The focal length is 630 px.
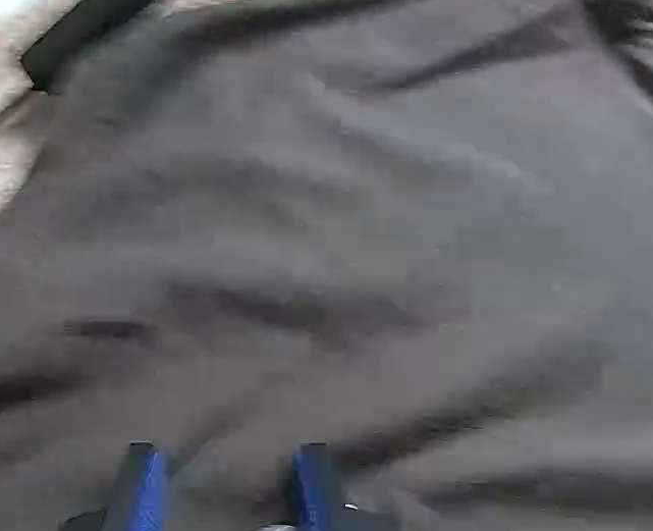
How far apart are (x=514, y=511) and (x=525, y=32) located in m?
0.128

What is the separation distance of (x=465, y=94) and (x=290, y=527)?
11.5 centimetres

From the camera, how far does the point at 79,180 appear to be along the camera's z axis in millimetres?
145

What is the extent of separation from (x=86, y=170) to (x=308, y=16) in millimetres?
75

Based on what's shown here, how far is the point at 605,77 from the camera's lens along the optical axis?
0.539 ft

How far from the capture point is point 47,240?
5.42 inches

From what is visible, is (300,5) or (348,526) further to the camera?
(300,5)

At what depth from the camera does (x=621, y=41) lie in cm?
16.8

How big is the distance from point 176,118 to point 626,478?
0.135 meters

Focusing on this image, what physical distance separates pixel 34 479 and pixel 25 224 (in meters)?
0.062

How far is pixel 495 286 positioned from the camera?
136 mm

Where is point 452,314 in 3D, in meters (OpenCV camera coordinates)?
(0.028, 0.010, 0.134)

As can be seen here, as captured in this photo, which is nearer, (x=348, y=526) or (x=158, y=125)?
(x=348, y=526)

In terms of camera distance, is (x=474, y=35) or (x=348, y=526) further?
(x=474, y=35)

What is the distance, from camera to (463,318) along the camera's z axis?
0.437 ft

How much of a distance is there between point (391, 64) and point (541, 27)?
0.050m

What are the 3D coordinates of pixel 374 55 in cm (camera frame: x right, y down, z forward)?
(1.4, -5.7, 16.3)

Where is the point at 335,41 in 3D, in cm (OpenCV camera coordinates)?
(0.4, -6.2, 16.5)

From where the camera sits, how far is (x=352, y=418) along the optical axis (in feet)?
0.407

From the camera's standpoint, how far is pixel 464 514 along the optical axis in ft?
0.386

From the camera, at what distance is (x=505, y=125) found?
0.156 meters
